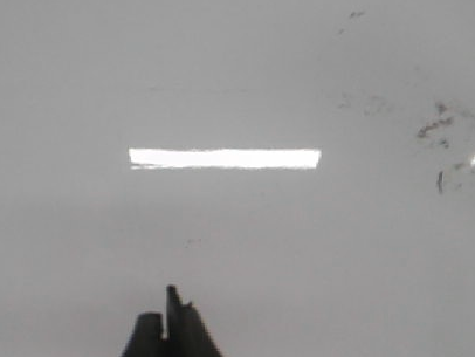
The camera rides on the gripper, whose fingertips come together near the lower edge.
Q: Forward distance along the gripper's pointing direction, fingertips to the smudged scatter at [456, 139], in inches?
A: Around 10.0 in.
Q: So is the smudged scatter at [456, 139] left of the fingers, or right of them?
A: Right.
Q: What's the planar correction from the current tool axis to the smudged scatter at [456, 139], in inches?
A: Right 7.1 in, down 0.9 in.
